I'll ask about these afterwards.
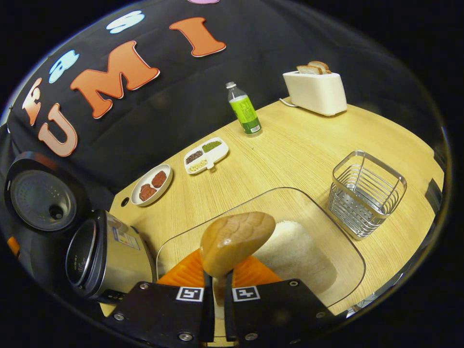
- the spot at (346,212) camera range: 17.0 cm
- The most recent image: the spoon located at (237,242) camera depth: 8.0 cm
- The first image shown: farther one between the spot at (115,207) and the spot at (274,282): the spot at (115,207)
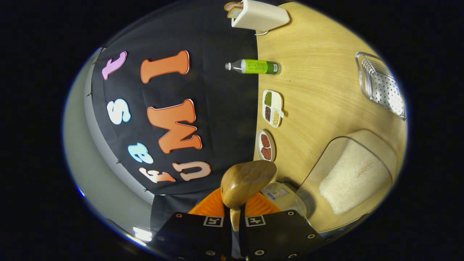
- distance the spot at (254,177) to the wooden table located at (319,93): 30.0 cm
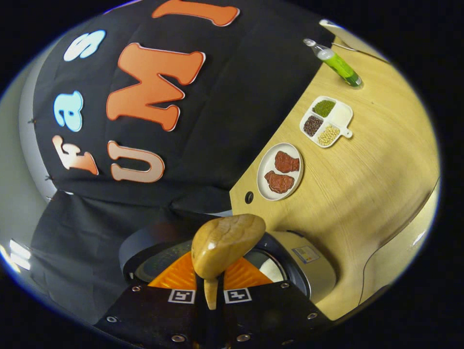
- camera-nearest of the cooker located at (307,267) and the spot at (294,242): the cooker located at (307,267)
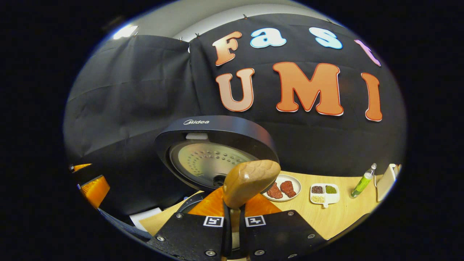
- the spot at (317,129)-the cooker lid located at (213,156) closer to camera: the cooker lid located at (213,156)
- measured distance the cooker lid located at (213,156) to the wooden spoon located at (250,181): 10.8 cm
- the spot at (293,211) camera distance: 6.3 cm
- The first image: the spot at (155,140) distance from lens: 64.3 cm
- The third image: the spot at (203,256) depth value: 8.0 cm
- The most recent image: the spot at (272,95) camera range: 59.6 cm
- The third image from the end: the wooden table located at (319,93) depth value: 22.8 cm
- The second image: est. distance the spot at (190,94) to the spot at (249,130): 47.3 cm
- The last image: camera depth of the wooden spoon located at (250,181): 7.2 cm
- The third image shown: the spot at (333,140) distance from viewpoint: 34.8 cm
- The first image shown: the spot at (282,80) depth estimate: 62.2 cm
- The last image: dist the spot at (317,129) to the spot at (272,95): 32.7 cm
